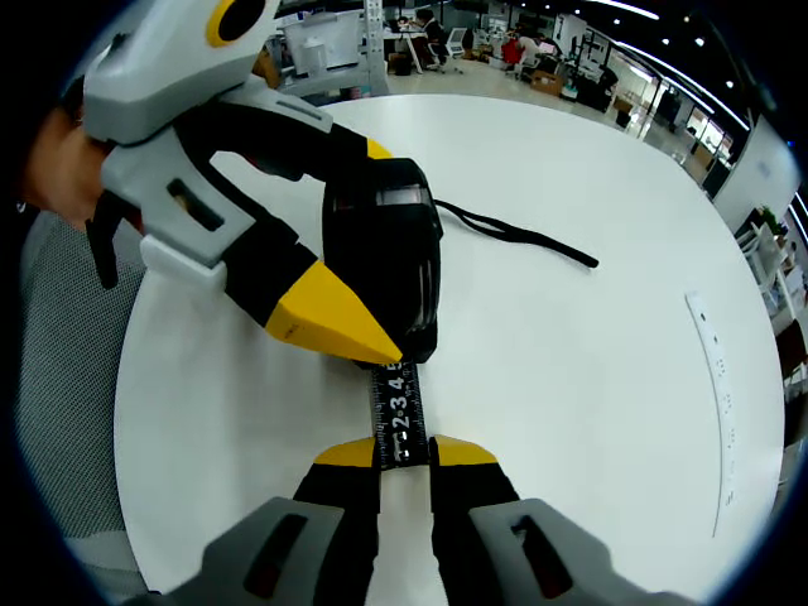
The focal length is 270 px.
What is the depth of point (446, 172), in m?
0.23
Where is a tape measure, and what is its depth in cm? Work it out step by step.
Pixel: (399, 428)
Edge pixels: (374, 419), (422, 411)
Apparent span = √((422 − 374)² + (419 − 411)²) = 49 px
Actual span ≈ 2.2 cm
Depth = focal length × actual span ÷ apparent span = 270 × 2.2 ÷ 49 = 12.1 cm
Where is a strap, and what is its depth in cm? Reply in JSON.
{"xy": [500, 230], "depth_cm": 18.8}
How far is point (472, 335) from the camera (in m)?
0.15
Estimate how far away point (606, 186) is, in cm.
23.6
